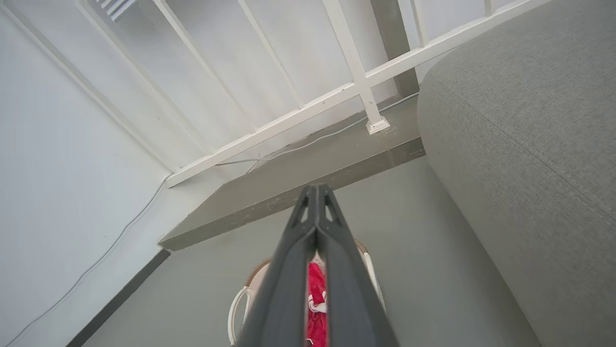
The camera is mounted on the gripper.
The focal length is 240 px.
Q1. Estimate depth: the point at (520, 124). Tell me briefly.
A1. Approximately 0.245 m.

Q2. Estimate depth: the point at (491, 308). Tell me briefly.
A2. Approximately 0.388 m.

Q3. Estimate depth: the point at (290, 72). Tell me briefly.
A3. Approximately 0.959 m.

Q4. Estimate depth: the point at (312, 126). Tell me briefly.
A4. Approximately 1.083 m.

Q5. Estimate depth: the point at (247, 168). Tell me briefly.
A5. Approximately 1.155 m.

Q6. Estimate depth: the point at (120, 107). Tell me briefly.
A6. Approximately 0.818 m.

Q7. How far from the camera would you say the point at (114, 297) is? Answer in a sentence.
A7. It's roughly 0.946 m from the lens.

